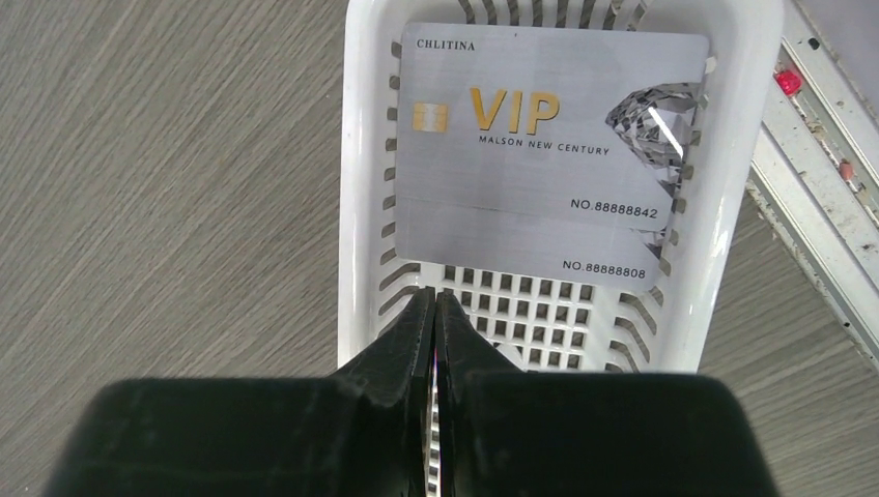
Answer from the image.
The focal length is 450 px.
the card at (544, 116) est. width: 2.1 inches
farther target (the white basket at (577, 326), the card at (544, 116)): The white basket
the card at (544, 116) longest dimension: 3.2 inches
